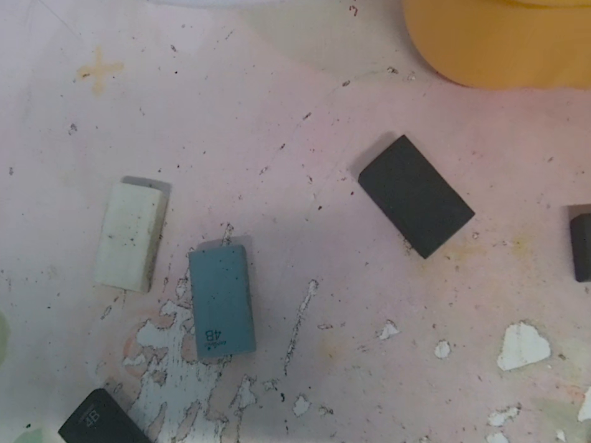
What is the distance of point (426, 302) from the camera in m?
0.18

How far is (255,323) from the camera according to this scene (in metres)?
0.18

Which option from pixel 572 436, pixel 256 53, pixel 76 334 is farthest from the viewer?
pixel 256 53

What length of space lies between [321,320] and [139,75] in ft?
0.47

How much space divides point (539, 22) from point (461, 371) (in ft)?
0.39

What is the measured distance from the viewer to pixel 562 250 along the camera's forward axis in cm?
17.6

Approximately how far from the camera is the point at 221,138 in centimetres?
20.4

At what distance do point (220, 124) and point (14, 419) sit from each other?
6.32 inches

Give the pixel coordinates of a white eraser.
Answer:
(133,234)

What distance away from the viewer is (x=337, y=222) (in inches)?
7.41

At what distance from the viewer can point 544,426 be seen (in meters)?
0.16

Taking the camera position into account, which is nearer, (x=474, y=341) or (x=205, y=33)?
(x=474, y=341)

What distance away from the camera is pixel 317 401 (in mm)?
169

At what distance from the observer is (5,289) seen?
0.642 feet

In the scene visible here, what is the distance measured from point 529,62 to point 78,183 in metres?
0.20

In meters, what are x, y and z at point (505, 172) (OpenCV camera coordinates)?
(0.089, -0.018, 0.187)

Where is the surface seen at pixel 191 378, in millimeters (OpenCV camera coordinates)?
(-46, 66, 177)

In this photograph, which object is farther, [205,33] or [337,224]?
[205,33]
